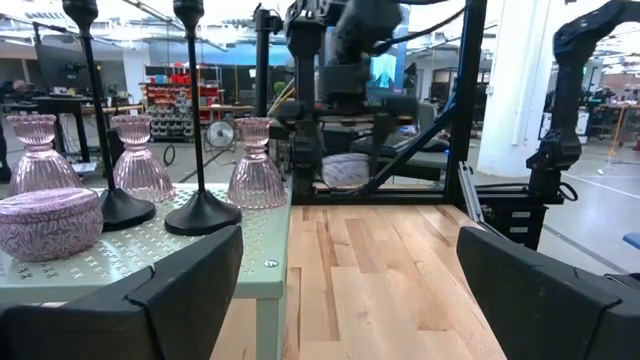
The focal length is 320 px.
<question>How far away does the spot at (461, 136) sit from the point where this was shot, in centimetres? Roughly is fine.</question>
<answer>72 centimetres</answer>
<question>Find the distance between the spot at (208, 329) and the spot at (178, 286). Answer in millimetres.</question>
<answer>22 millimetres</answer>
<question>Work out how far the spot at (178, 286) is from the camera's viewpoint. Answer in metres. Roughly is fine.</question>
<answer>0.07 metres</answer>
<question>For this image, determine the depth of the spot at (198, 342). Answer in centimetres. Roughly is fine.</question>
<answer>8 centimetres</answer>
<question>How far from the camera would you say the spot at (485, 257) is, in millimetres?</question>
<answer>92 millimetres</answer>
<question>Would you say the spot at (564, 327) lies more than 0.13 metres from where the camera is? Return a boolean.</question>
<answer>False</answer>
